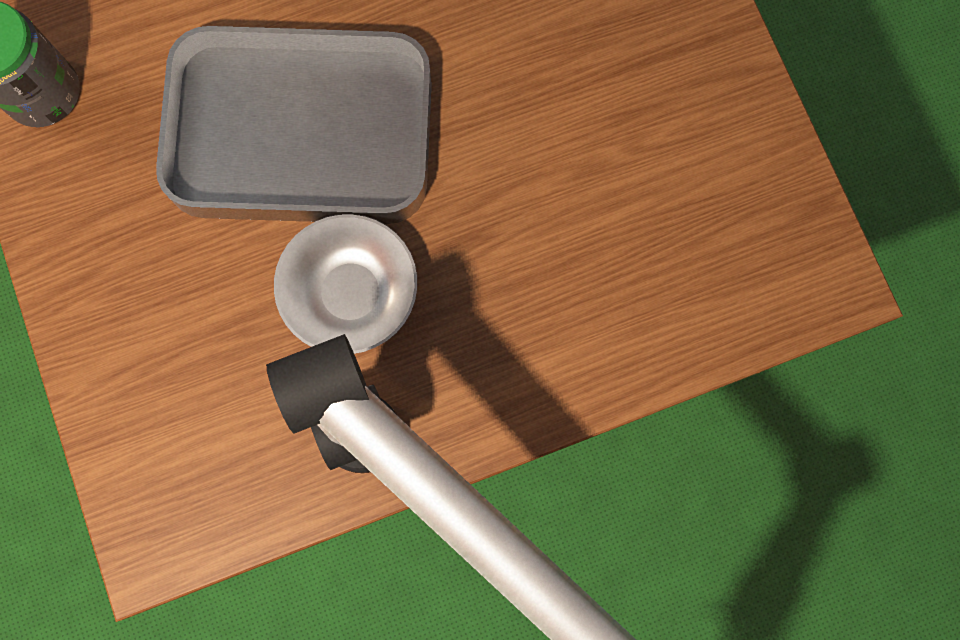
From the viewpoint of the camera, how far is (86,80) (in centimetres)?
113.9

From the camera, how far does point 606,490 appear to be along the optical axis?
1735 mm

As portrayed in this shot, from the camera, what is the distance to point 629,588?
1704mm

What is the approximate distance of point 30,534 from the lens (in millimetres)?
1718

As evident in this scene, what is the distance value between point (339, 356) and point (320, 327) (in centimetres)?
27.7

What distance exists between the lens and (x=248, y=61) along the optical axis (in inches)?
44.91

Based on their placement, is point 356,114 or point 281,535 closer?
point 281,535

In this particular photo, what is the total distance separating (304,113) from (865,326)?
661 mm

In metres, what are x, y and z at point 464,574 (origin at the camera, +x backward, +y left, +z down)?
(-1.708, 0.026, 0.433)

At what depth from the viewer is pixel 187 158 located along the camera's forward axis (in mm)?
1119

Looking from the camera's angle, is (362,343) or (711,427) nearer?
(362,343)

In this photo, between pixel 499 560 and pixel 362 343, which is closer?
pixel 499 560

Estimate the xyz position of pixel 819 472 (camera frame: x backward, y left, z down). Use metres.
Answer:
(-1.742, -0.589, 0.265)

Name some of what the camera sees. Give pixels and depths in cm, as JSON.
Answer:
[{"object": "tray", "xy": [295, 124], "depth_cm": 112.7}]

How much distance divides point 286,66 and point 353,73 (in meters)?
0.077

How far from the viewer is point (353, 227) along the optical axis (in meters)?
1.078

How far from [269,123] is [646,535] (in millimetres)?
987

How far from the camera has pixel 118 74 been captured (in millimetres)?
1140
